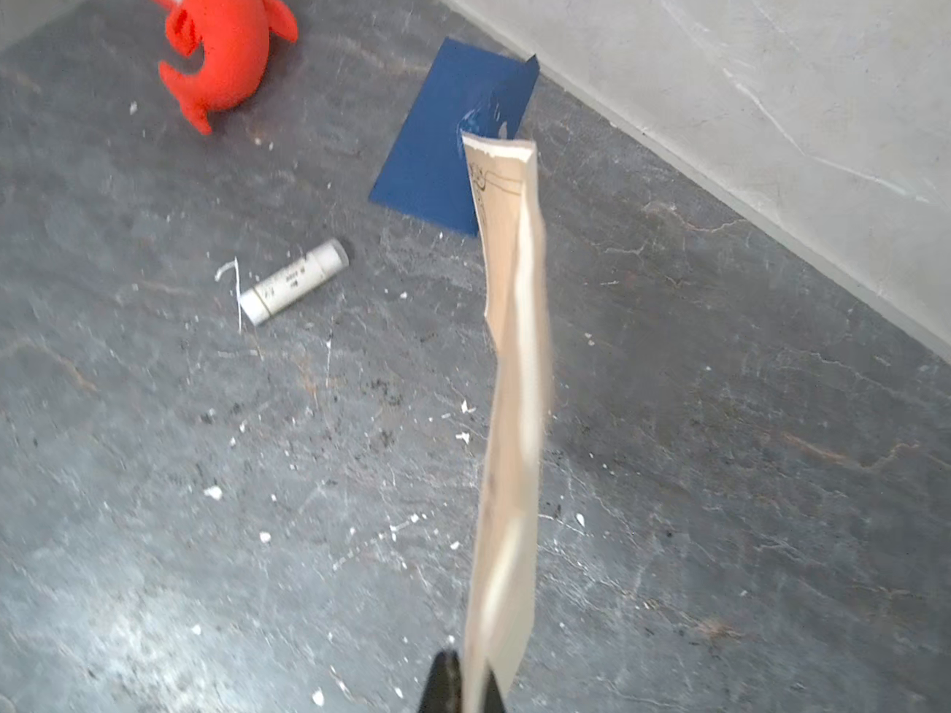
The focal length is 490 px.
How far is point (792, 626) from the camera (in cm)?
37.8
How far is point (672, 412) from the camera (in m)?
0.425
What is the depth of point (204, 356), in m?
0.413
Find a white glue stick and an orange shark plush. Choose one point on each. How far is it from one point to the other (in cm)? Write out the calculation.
White glue stick: at (322, 262), depth ≈ 42.2 cm
Orange shark plush: at (225, 9), depth ≈ 45.4 cm
Gap in the image plane ≈ 24.7 cm
Depth gap = 45.4 - 42.2 = 3.2 cm
Total distance = sqrt(gap in the image plane^2 + depth gap^2) = sqrt(24.7^2 + 3.2^2) = 24.9 cm
